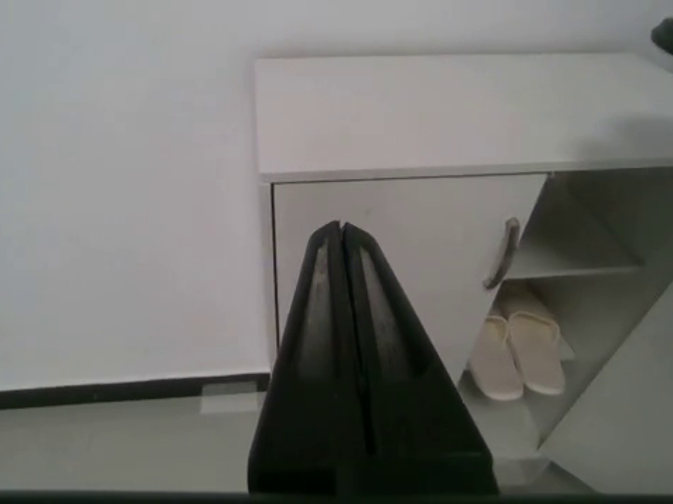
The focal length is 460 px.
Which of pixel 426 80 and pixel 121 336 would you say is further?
pixel 121 336

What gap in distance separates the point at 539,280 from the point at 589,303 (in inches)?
4.97

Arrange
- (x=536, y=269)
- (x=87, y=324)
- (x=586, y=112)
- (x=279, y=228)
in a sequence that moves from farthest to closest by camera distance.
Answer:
(x=87, y=324) > (x=536, y=269) > (x=586, y=112) > (x=279, y=228)

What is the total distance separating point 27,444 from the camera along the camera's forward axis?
95.8 cm

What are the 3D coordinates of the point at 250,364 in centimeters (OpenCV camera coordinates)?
(-19.9, 25.9, 104.6)

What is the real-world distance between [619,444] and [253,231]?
0.711m

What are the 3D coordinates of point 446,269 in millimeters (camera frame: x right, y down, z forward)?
(114, 18, 491)

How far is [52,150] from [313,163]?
466 millimetres

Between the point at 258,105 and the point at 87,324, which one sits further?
the point at 87,324

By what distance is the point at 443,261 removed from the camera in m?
0.481

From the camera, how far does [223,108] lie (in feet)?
2.084

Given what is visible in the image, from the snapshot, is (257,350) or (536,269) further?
(257,350)

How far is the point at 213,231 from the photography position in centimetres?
77.3

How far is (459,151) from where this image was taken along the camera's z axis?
0.418 m

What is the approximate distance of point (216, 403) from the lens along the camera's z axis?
1063 millimetres

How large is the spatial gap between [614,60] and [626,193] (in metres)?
0.186

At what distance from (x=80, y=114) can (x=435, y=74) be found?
1.536ft

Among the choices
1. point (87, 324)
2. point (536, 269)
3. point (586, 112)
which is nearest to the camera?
point (586, 112)

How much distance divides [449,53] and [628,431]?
65.9 centimetres

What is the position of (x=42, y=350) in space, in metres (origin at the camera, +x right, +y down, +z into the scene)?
(-0.605, 0.204, 0.905)

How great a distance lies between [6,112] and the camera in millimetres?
588

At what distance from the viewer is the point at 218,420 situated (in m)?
1.036

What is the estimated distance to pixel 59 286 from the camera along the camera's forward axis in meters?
0.798
